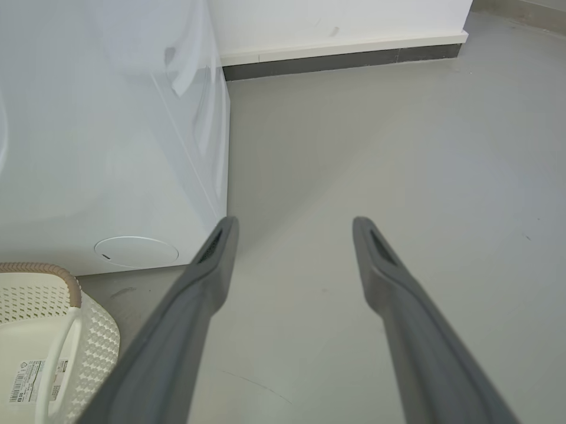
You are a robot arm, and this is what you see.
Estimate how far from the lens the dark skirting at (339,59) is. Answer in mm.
The depth is 819 millimetres.
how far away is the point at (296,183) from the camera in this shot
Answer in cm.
Estimated at 62.0 centimetres.
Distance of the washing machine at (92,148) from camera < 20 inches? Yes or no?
yes
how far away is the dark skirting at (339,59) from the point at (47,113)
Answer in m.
It comes to 0.769 metres.
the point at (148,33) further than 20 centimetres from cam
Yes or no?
yes
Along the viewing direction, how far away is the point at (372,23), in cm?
I'd say 74.8 centimetres.
